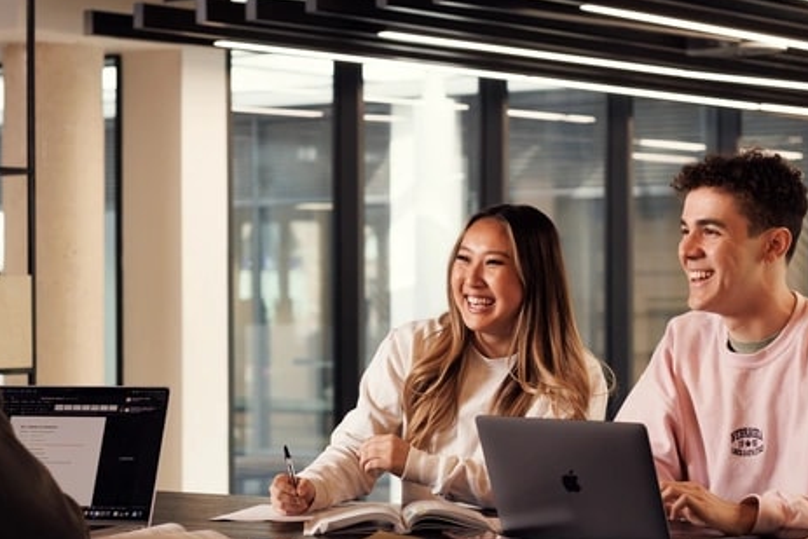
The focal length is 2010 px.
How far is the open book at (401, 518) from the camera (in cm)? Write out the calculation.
Edge pixels: (310, 520), (496, 520)
True size ~ 34.1 cm
Size in the image = 496 - 310 = 186 px
Distance = focal length * true size / size in the image = 2010 * 34.1 / 186 = 368.5 cm
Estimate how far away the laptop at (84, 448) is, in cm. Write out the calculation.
Edge pixels: (1, 399), (170, 399)
True size ~ 33.4 cm
Size in the image = 170 - 1 = 169 px
Distance = focal length * true size / size in the image = 2010 * 33.4 / 169 = 397.2 cm
